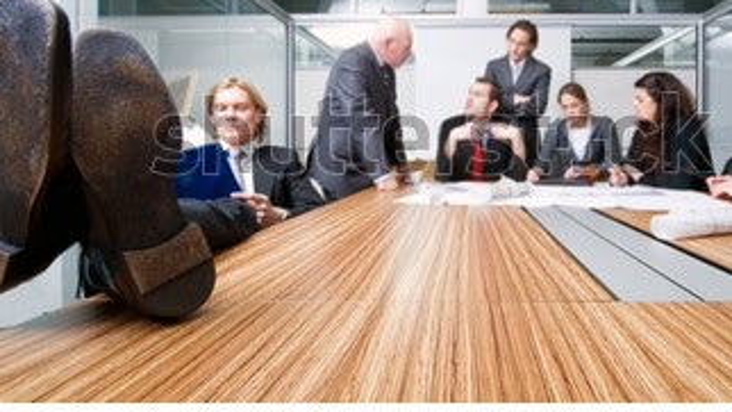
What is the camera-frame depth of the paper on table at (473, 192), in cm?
119.2
